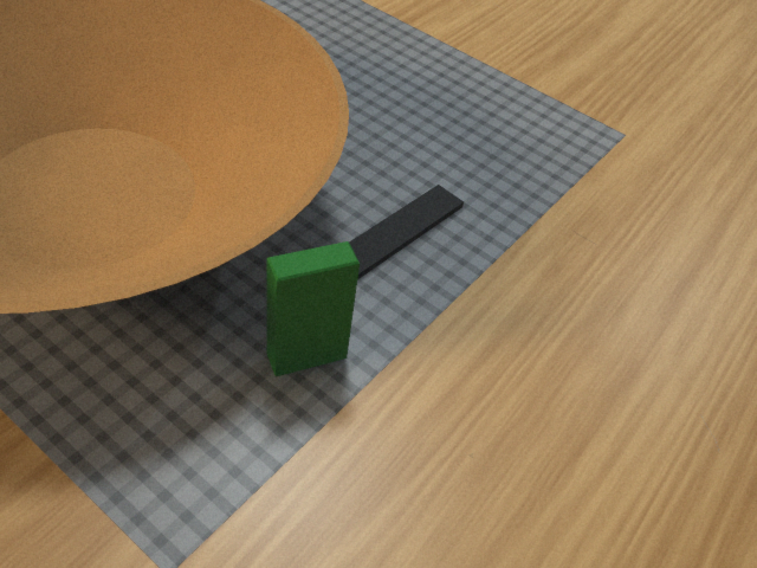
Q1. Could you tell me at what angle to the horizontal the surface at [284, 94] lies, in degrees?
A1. 40°

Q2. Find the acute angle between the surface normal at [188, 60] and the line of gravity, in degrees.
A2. 39°

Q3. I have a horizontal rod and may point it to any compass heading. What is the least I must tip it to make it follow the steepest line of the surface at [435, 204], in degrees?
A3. 0°

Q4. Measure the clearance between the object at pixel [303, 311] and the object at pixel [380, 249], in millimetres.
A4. 37 millimetres

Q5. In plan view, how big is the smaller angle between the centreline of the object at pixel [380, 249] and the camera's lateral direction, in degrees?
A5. 46°

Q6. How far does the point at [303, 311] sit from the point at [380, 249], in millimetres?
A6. 88 millimetres

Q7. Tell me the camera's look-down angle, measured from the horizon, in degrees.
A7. 48°

